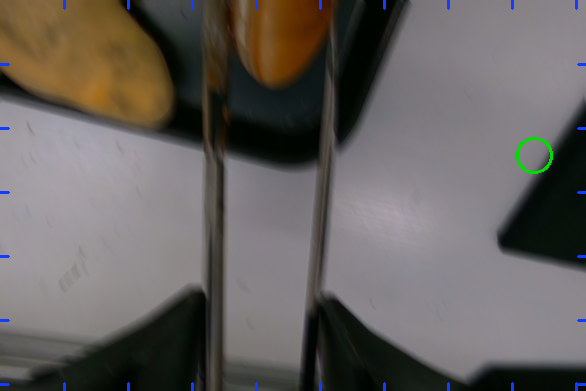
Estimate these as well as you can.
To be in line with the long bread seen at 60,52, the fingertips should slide 0.09 metres left.
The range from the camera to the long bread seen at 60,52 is 0.19 metres.
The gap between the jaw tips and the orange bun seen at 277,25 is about 0.12 metres.
